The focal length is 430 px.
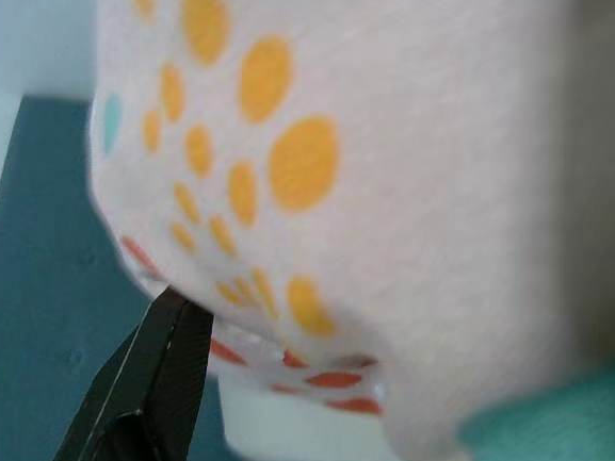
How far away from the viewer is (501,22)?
4.2cm

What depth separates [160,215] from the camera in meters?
0.090

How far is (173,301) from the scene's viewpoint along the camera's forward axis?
0.091 metres

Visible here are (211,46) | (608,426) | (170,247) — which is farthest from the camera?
(170,247)

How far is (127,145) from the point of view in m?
0.091

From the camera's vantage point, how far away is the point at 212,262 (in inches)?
3.26

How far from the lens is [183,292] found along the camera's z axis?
0.311 ft

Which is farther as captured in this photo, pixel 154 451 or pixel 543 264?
pixel 154 451

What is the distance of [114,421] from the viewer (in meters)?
0.069

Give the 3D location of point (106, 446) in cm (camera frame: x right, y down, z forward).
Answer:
(-3.2, 3.4, 6.8)

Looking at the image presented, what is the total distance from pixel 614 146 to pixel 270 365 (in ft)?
0.390

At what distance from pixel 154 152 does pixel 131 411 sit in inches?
1.82

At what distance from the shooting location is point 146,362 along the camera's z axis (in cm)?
7.9

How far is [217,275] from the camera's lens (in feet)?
0.277

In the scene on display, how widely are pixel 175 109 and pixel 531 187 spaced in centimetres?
5.6

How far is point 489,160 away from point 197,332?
0.071m

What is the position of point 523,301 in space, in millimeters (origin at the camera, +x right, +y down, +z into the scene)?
(23, 8, 46)

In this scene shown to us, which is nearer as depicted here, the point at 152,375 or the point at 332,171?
the point at 332,171

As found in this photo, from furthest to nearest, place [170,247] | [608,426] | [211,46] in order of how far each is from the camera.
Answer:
[170,247] > [211,46] > [608,426]

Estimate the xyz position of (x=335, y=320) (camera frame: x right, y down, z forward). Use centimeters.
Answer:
(0.4, 1.3, 6.2)

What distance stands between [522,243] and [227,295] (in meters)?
0.059

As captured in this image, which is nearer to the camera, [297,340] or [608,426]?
[608,426]

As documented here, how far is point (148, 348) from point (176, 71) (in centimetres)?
5.0
